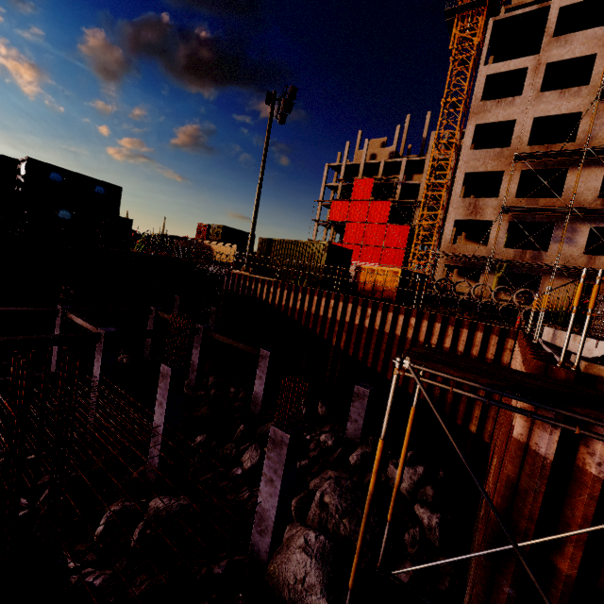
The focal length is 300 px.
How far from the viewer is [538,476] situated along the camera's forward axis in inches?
163

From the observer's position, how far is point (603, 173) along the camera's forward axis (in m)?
21.2

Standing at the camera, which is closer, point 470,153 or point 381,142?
point 470,153

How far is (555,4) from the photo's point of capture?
75.1 feet

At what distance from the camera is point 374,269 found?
1591 cm

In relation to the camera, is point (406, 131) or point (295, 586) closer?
point (295, 586)

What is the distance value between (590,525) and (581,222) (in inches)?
1016

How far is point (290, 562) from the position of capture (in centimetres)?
725

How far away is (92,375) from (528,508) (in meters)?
16.9

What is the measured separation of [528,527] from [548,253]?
25069 millimetres

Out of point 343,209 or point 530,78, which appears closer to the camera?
point 530,78

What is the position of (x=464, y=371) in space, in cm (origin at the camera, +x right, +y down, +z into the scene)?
(189, 80, 350)

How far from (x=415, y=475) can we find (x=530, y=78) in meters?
30.5

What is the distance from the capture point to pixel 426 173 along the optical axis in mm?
50812

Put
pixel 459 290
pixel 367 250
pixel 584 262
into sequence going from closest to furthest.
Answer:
1. pixel 584 262
2. pixel 459 290
3. pixel 367 250

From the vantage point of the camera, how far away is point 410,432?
4.96 m

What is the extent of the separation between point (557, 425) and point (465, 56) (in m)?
48.6

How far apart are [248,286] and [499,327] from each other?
42.5 feet

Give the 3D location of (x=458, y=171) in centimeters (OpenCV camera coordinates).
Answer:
(1371, -1147, 2650)

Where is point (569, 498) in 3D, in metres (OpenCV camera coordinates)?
(3.57, 2.63, 4.03)

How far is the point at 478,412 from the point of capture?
11.4m

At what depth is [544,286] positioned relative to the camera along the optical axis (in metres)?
22.8

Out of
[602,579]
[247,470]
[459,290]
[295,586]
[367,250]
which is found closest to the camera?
[602,579]
